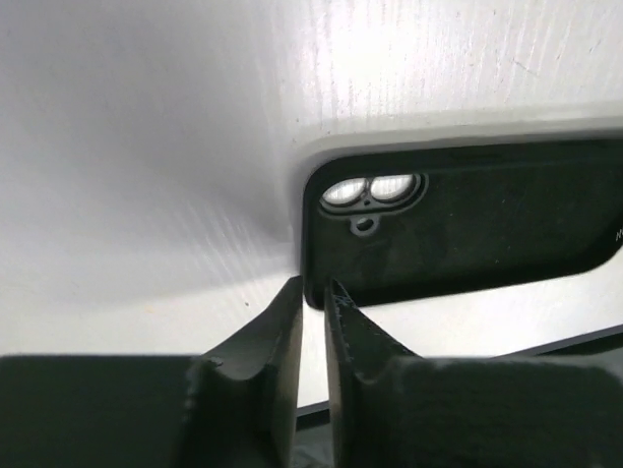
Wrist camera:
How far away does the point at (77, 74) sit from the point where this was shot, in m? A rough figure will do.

0.10 m

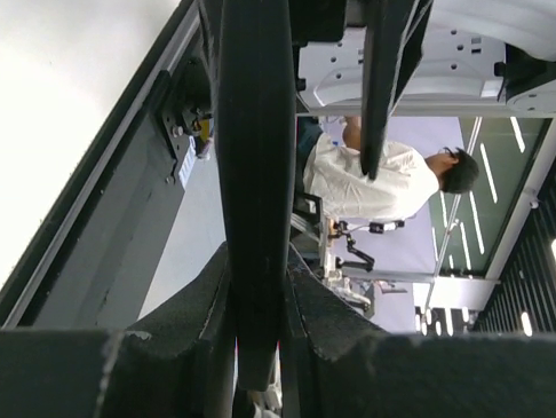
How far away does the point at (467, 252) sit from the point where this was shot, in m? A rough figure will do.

4.61 m

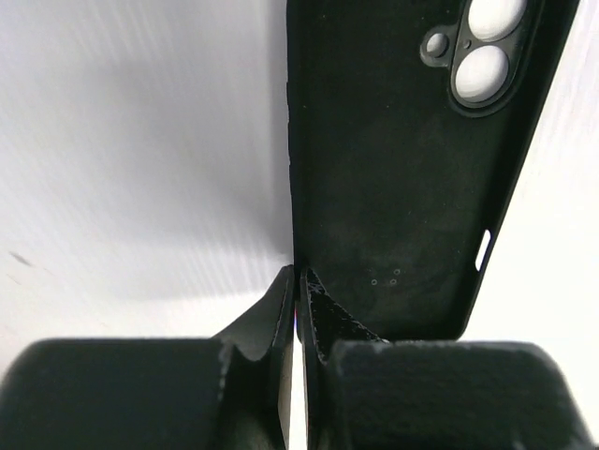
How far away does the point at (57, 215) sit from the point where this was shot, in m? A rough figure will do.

0.13 m

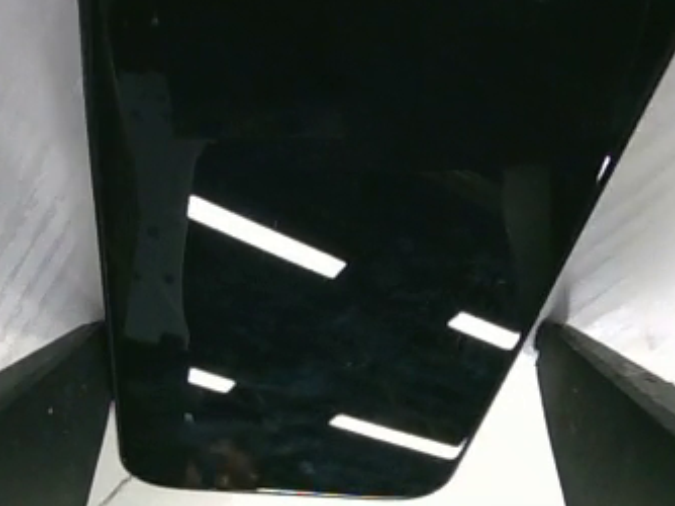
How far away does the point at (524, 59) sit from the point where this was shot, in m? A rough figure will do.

0.10 m

